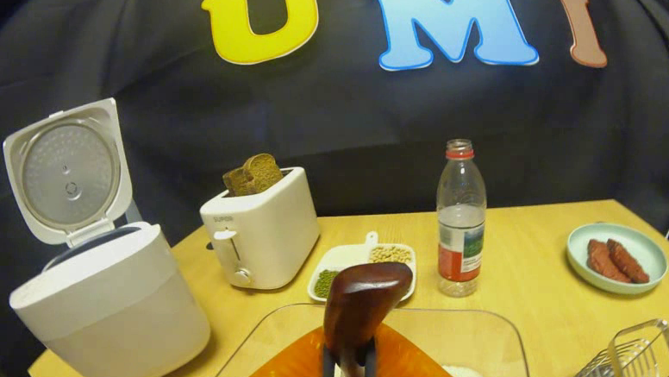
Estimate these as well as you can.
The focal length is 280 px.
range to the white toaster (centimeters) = 37.7
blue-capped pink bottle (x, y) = Can't see any blue-capped pink bottle
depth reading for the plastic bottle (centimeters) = 28.8
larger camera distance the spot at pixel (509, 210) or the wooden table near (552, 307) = spot at pixel (509, 210)
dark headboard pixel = Not in the image
